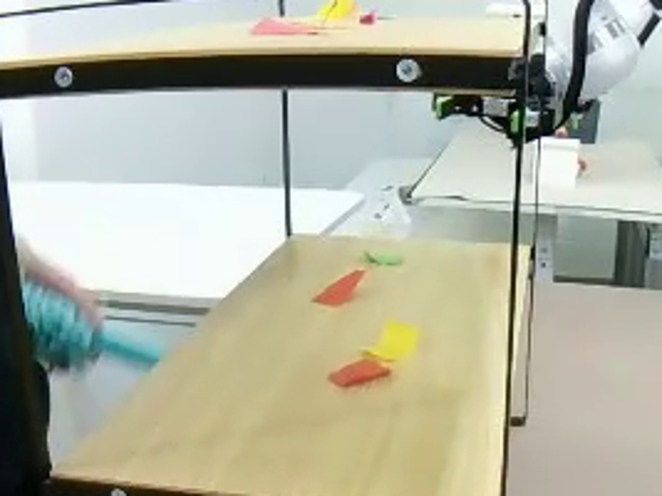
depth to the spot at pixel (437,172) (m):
2.15
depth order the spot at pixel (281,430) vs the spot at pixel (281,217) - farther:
spot at pixel (281,217)
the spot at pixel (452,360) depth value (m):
0.49
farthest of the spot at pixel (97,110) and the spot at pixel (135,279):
spot at pixel (97,110)
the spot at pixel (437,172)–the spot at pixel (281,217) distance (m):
0.77
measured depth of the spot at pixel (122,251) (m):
1.31
